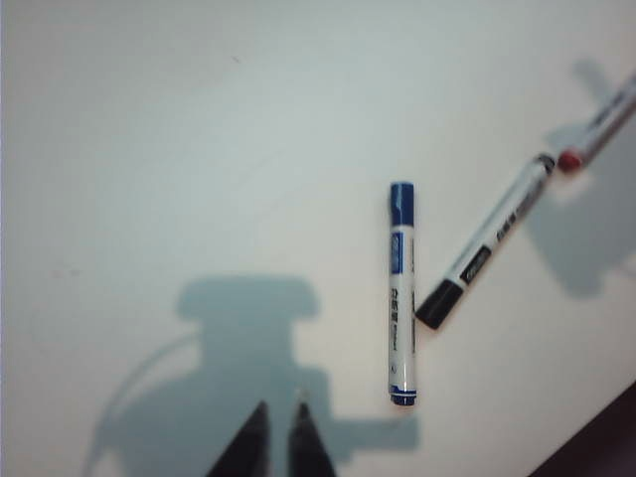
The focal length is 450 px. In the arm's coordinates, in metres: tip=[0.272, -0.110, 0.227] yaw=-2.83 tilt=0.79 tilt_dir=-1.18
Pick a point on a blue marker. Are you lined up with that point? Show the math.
Blue marker: at (402, 392)
Going straight down, the gripper lands at: (333, 386)
Offset right in the picture ~ 0.043 m
Offset up in the picture ~ -0.001 m
Picture right, in the arm's axes = (cos(yaw), sin(yaw)) = (cos(-2.83), sin(-2.83)) = (-0.952, -0.307)
Picture up, in the arm's axes = (-sin(yaw), cos(yaw)) = (0.307, -0.952)
Move = offset right * picture right + offset up * picture up = 0.043 * (-0.952, -0.307) + (-0.001) * (0.307, -0.952) = (-0.041, -0.012) m
Goal = tip + move = (0.272, -0.110) + (-0.041, -0.012) = (0.231, -0.122) m
Distance to move = sqrt((-0.041)**2 + (-0.012)**2) = 0.043 m
Lined up (within 0.02 m)? 0.043 >= 0.02, so no
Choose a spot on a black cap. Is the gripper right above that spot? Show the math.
Black cap: at (440, 302)
Going straight down, the gripper lands at: (333, 386)
Offset right in the picture ~ 0.068 m
Offset up in the picture ~ 0.054 m
Picture right, in the arm's axes = (cos(yaw), sin(yaw)) = (cos(-2.83), sin(-2.83)) = (-0.952, -0.307)
Picture up, in the arm's axes = (-sin(yaw), cos(yaw)) = (0.307, -0.952)
Move = offset right * picture right + offset up * picture up = 0.068 * (-0.952, -0.307) + 0.054 * (0.307, -0.952) = (-0.048, -0.072) m
Goal = tip + move = (0.272, -0.110) + (-0.048, -0.072) = (0.224, -0.182) m
Distance to move = sqrt((-0.048)**2 + (-0.072)**2) = 0.087 m
Lined up (within 0.02 m)? 0.087 >= 0.02, so no
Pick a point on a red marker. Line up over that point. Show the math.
Red marker: at (608, 121)
Going straight down, the gripper lands at: (333, 386)
Offset right in the picture ~ 0.189 m
Offset up in the picture ~ 0.182 m
Picture right, in the arm's axes = (cos(yaw), sin(yaw)) = (cos(-2.83), sin(-2.83)) = (-0.952, -0.307)
Picture up, in the arm's axes = (-sin(yaw), cos(yaw)) = (0.307, -0.952)
Move = offset right * picture right + offset up * picture up = 0.189 * (-0.952, -0.307) + 0.182 * (0.307, -0.952) = (-0.124, -0.231) m
Goal = tip + move = (0.272, -0.110) + (-0.124, -0.231) = (0.148, -0.341) m
Distance to move = sqrt((-0.124)**2 + (-0.231)**2) = 0.262 m
Already lined up (within 0.02 m)? 0.262 >= 0.02, so no
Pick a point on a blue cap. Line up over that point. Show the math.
Blue cap: at (400, 189)
Going straight down, the gripper lands at: (333, 386)
Offset right in the picture ~ 0.044 m
Offset up in the picture ~ 0.129 m
Picture right, in the arm's axes = (cos(yaw), sin(yaw)) = (cos(-2.83), sin(-2.83)) = (-0.952, -0.307)
Picture up, in the arm's axes = (-sin(yaw), cos(yaw)) = (0.307, -0.952)
Move = offset right * picture right + offset up * picture up = 0.044 * (-0.952, -0.307) + 0.129 * (0.307, -0.952) = (-0.002, -0.136) m
Goal = tip + move = (0.272, -0.110) + (-0.002, -0.136) = (0.270, -0.246) m
Distance to move = sqrt((-0.002)**2 + (-0.136)**2) = 0.136 m
Already lined up (within 0.02 m)? 0.136 >= 0.02, so no
